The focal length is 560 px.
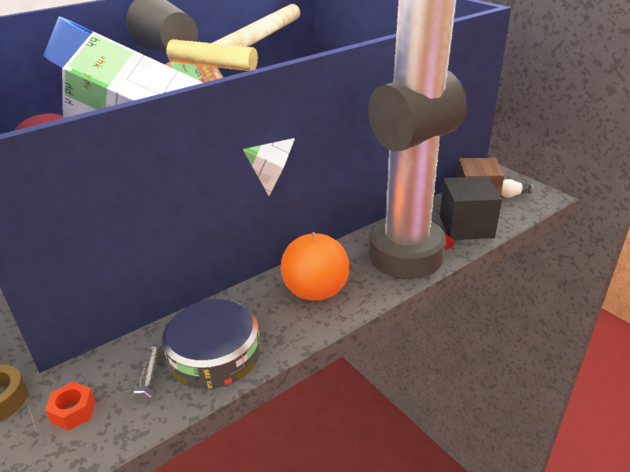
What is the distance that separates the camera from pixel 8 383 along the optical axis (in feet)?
1.635

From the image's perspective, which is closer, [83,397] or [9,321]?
[83,397]

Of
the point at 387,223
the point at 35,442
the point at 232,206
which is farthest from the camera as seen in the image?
the point at 387,223

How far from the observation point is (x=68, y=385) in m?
0.477

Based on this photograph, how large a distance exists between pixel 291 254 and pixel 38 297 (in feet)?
0.745

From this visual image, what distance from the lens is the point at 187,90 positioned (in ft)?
1.554

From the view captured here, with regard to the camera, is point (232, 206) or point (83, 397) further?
point (232, 206)

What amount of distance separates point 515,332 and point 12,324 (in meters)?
0.896

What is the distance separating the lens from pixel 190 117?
0.484m

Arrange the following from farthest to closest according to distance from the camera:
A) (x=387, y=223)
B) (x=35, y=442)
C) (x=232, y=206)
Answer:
(x=387, y=223)
(x=232, y=206)
(x=35, y=442)

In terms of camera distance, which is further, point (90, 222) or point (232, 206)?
point (232, 206)

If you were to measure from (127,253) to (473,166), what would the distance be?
1.413 feet

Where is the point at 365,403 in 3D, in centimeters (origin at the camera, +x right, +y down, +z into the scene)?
(14.4, 48.3, 163.0)

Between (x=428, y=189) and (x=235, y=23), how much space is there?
49.9cm

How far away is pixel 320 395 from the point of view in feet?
5.441

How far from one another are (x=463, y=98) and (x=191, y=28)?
0.390 m

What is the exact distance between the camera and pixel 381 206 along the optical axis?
690 millimetres

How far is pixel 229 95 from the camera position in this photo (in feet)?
1.631

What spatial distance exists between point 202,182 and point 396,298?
0.227 m

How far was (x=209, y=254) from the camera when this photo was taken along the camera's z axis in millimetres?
566

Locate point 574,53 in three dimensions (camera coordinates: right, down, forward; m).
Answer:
(0.372, -0.263, 0.810)

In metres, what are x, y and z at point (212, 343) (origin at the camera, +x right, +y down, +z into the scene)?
(-0.089, 0.093, 0.488)

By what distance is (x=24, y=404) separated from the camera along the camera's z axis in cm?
48.4
